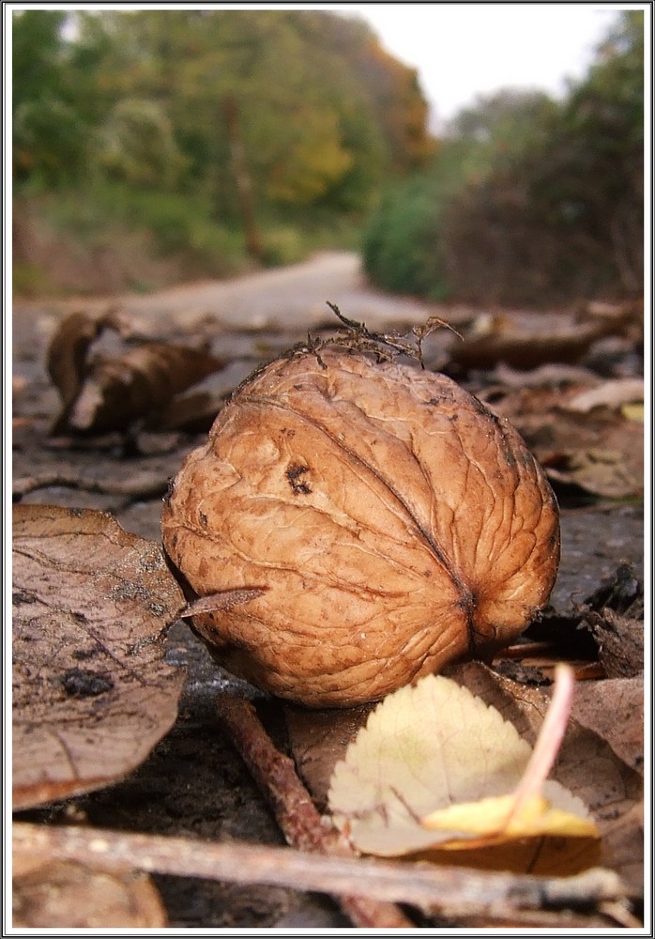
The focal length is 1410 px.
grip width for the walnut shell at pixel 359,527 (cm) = 3.4
